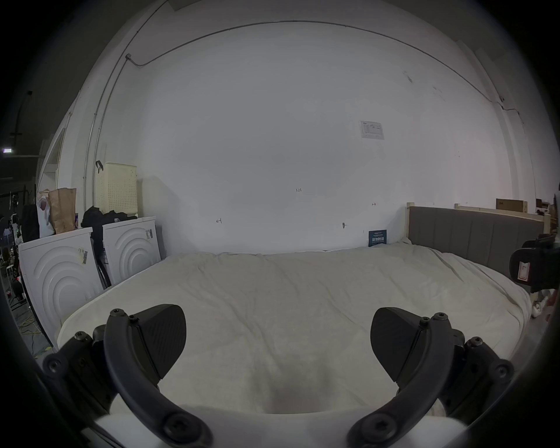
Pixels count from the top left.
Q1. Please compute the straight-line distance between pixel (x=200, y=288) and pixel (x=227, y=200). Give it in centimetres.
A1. 76.7

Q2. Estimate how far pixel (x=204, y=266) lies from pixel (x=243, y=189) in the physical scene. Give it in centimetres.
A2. 63.3

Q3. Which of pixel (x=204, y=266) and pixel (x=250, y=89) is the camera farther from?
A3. pixel (x=250, y=89)

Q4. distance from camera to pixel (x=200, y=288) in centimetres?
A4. 65.3

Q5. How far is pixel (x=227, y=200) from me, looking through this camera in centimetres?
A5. 124.9

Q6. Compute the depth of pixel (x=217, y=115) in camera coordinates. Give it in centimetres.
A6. 115.9

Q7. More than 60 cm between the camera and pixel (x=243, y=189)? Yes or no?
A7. Yes.

